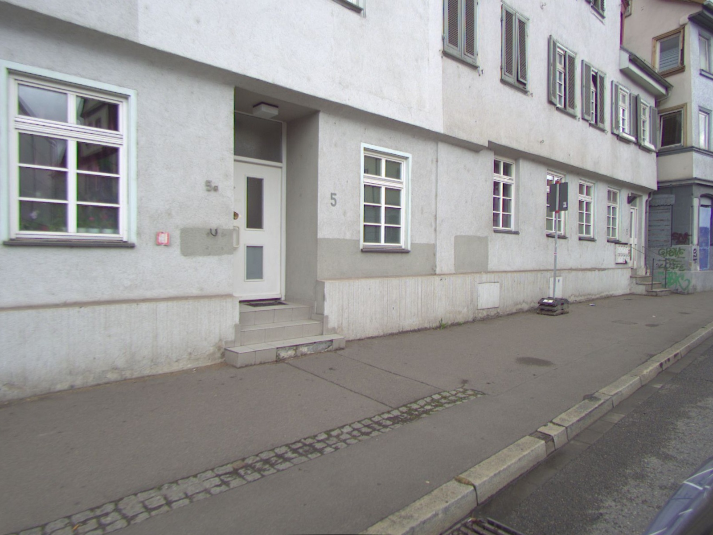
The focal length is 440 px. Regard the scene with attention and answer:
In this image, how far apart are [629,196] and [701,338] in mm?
8465

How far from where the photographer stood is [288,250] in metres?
7.20

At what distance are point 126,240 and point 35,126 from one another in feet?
4.50

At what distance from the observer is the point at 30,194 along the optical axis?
4.50 metres

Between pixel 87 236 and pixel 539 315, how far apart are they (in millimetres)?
8579

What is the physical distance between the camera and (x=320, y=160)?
6611mm

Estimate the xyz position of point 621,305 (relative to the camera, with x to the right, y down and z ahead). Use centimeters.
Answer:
(688, 94, 1174)

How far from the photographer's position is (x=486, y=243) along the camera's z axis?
946 cm

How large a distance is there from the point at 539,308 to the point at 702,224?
9.90m

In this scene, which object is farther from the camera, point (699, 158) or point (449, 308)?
point (699, 158)

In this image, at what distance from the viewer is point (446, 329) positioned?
7906 mm

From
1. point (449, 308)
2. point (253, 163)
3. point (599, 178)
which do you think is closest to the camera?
point (253, 163)

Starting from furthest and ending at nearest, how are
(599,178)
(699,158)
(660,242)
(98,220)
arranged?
(660,242) → (699,158) → (599,178) → (98,220)

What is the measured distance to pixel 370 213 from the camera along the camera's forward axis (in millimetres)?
7460

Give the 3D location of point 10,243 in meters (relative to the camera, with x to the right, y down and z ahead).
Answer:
(-3.36, -0.23, 4.19)

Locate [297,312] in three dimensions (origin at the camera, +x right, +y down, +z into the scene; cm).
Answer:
(-88, 64, 650)

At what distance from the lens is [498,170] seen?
10.0 metres

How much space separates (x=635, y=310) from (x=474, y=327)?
206 inches

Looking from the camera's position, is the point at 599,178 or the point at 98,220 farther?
the point at 599,178

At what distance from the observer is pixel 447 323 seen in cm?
830

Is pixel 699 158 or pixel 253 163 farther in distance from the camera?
pixel 699 158

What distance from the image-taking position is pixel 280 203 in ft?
23.7

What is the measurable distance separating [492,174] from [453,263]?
2.28m
